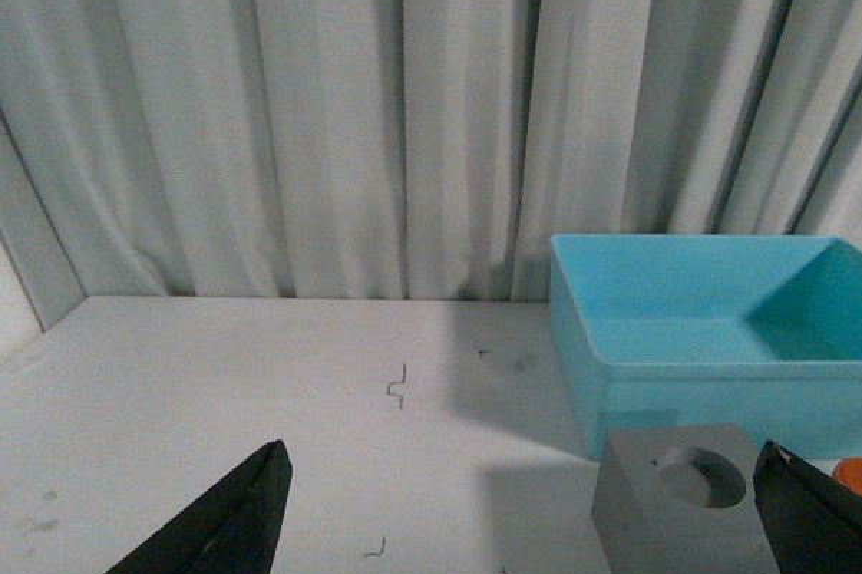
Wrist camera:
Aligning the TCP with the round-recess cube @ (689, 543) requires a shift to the right.
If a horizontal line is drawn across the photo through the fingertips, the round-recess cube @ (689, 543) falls below it.
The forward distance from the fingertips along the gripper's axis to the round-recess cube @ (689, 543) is 12 cm.
